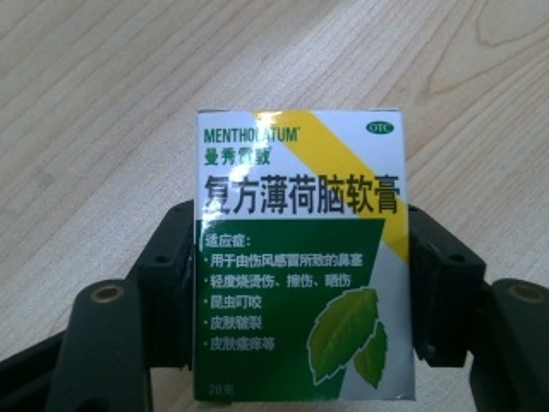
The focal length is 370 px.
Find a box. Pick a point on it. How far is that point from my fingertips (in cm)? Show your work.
Where the fingertips would meet: pixel (284, 231), depth ≈ 11.4 cm
Box: pixel (304, 318), depth ≈ 7.7 cm
Ahead = object depth - fingertip depth = 7.7 - 11.4 = -3.7 cm
Right of the fingertips ≈ 0.1 cm
Down from the fingertips ≈ 1.6 cm
Straight-line distance = sqrt(ahead^2 + right^2 + down^2) = sqrt((-3.7)^2 + 0.1^2 + 1.6^2) = 4.0 cm
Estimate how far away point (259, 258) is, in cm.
7.8
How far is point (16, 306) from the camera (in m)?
0.121
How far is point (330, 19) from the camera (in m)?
0.132
